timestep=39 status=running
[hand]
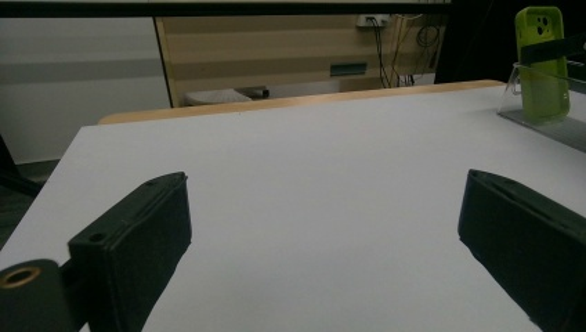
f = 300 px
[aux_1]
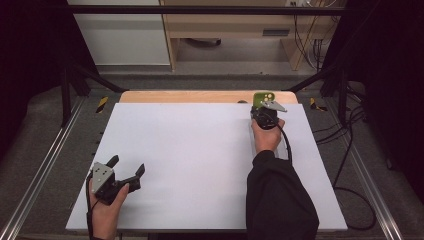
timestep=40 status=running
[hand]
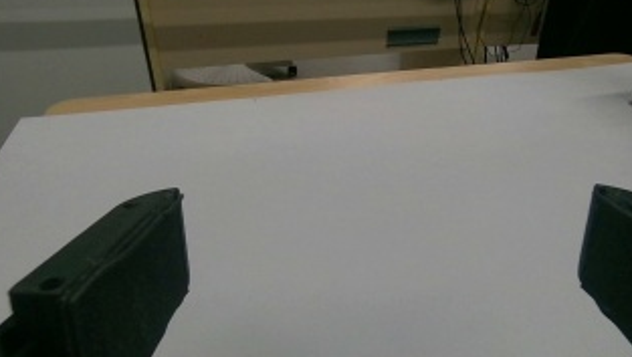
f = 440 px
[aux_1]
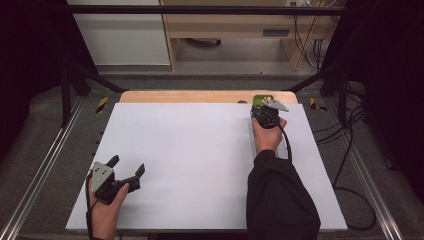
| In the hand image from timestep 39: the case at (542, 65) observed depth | 391 millimeters |
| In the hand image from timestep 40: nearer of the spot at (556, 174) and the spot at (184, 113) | the spot at (556, 174) |
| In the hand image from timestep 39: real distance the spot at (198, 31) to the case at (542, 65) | 1241 millimeters |
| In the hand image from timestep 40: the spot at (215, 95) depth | 493 millimeters |
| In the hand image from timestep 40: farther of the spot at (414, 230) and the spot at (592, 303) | the spot at (414, 230) |
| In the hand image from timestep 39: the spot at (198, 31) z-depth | 1283 millimeters |
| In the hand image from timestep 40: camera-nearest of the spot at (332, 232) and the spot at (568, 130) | the spot at (332, 232) |
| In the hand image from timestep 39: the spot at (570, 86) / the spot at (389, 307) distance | 364 millimeters |
